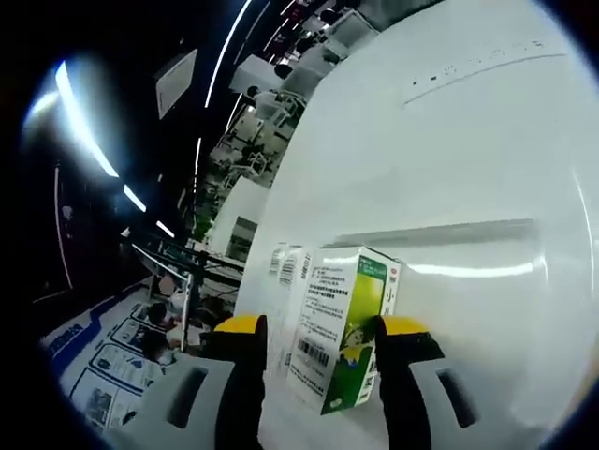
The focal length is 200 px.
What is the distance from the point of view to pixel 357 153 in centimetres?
24.3

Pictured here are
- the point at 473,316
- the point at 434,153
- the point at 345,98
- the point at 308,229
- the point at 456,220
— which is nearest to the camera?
the point at 473,316

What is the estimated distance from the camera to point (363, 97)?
29.2 centimetres

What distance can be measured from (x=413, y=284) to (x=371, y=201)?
3.81 inches

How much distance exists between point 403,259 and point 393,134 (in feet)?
0.47

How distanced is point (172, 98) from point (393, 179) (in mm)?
3807

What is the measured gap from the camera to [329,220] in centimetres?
23.9

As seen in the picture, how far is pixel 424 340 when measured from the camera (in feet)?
0.23

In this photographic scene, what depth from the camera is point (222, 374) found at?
0.159 feet

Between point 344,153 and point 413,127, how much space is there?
0.11 metres

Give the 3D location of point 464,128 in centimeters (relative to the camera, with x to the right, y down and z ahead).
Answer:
(13.1, -8.7, 12.1)

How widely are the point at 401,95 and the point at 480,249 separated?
0.23 meters

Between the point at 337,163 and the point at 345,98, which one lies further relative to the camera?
the point at 345,98

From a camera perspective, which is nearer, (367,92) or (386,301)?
(386,301)

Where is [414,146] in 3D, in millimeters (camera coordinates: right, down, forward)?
(97, -81, 167)

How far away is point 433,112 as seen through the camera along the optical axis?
0.509 feet

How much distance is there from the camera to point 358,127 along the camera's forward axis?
265 mm

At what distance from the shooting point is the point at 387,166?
191 millimetres

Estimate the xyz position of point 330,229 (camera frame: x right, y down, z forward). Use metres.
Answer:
(0.018, 0.001, 0.232)

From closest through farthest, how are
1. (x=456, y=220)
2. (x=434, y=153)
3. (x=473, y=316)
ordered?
(x=473, y=316)
(x=456, y=220)
(x=434, y=153)

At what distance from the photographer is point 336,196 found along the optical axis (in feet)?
0.81

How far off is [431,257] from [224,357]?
0.14 meters

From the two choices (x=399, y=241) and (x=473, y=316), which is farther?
(x=399, y=241)
